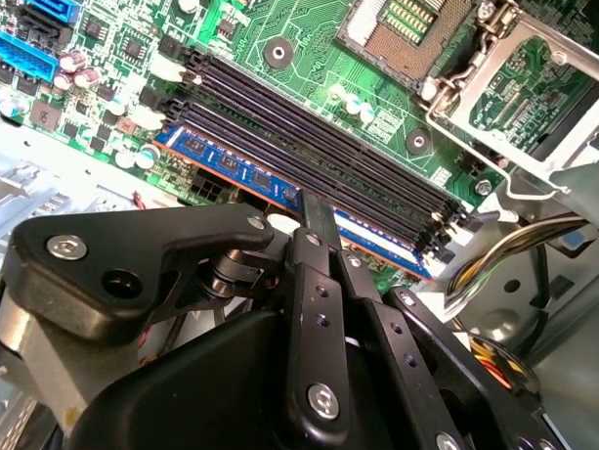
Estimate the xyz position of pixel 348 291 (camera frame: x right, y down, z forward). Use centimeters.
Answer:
(1.4, 1.9, 11.0)

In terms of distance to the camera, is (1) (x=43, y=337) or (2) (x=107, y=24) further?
(2) (x=107, y=24)

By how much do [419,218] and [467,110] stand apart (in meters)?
0.057

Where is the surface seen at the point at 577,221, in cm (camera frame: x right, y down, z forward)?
(13.8, -0.2, 19.3)

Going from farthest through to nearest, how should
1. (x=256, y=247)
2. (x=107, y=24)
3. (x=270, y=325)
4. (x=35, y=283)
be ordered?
(x=107, y=24) → (x=256, y=247) → (x=270, y=325) → (x=35, y=283)

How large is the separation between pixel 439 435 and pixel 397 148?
0.138 m

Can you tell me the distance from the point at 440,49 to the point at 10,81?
17.9 centimetres

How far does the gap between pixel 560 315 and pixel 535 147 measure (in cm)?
12.7

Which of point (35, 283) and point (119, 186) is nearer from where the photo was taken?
point (35, 283)

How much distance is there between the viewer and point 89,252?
0.069 m

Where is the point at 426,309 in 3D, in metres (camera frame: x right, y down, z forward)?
(0.040, 0.026, 0.121)

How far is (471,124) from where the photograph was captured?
0.180 metres

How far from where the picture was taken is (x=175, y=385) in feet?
0.201

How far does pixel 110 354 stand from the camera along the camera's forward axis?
0.215ft

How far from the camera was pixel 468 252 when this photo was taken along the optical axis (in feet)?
0.739

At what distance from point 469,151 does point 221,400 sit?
15.3 centimetres

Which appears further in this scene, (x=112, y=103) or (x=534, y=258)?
(x=534, y=258)

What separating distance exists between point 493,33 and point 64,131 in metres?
0.186

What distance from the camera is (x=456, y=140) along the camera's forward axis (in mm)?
172

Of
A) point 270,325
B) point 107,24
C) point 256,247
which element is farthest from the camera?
point 107,24

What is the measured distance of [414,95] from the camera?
17.2 centimetres

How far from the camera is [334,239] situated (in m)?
0.140

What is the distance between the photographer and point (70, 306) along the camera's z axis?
0.061 metres
